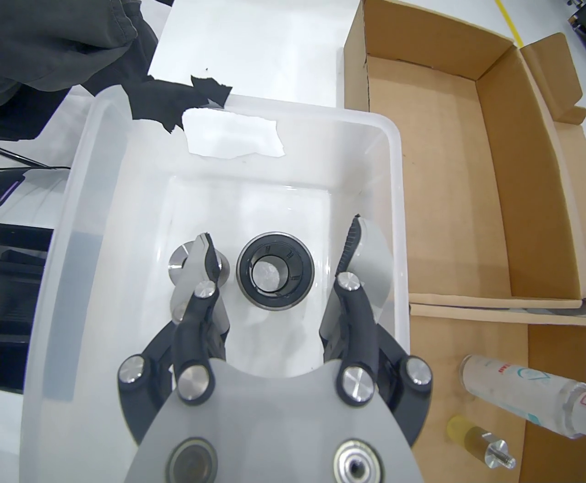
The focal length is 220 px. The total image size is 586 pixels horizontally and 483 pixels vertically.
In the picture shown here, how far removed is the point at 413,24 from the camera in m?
0.239

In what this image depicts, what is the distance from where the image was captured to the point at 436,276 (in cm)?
22.6

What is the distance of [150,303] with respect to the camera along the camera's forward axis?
0.642 feet

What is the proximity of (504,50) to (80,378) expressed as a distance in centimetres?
59.6

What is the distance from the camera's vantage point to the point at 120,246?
20.2cm

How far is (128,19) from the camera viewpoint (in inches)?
13.05

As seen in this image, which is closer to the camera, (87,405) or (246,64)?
(87,405)

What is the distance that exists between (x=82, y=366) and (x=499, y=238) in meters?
0.449

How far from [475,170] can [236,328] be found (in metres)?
0.335

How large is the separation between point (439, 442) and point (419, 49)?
17.70 inches

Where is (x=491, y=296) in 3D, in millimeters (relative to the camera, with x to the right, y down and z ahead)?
(227, 70, 227)

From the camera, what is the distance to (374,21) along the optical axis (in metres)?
0.241

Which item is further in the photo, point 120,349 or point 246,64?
point 246,64

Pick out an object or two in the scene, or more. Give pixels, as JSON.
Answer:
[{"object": "black ring", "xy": [246, 274]}, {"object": "clear bin", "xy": [68, 274]}]

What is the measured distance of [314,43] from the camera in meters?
0.282

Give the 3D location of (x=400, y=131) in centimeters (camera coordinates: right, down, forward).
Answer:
(14.0, -12.5, 26.0)

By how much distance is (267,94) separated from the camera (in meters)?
0.258

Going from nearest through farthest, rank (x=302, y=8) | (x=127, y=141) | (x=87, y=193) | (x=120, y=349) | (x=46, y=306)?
1. (x=46, y=306)
2. (x=87, y=193)
3. (x=127, y=141)
4. (x=120, y=349)
5. (x=302, y=8)
